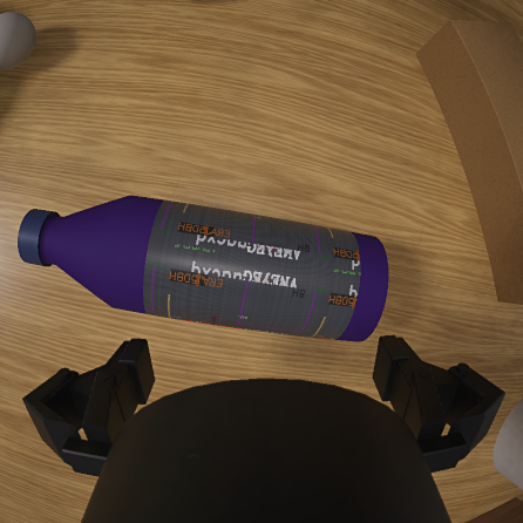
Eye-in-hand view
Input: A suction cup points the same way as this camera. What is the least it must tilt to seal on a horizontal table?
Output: About 7 deg.
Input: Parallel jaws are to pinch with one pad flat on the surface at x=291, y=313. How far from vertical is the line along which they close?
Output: About 32 deg.
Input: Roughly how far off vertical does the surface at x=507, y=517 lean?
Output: About 0 deg.
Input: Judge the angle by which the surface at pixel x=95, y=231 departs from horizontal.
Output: About 29 deg.
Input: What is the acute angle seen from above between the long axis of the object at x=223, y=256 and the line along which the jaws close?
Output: About 10 deg.
